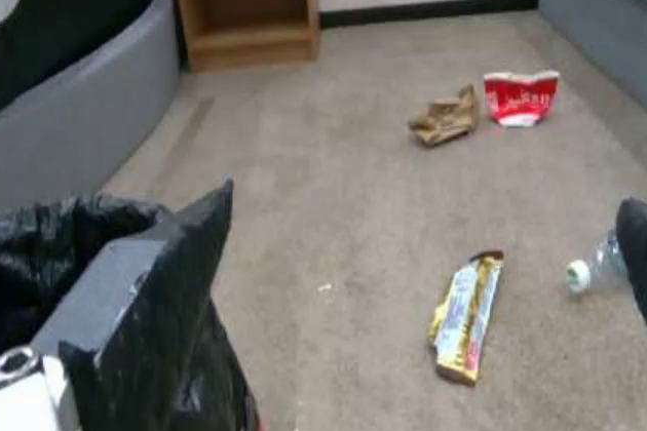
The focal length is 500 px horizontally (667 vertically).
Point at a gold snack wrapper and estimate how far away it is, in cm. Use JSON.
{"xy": [458, 328], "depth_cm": 65.7}
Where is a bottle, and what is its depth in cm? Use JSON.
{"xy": [606, 272], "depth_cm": 72.3}
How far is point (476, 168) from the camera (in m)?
1.016
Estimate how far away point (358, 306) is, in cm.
73.2
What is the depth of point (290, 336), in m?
0.694
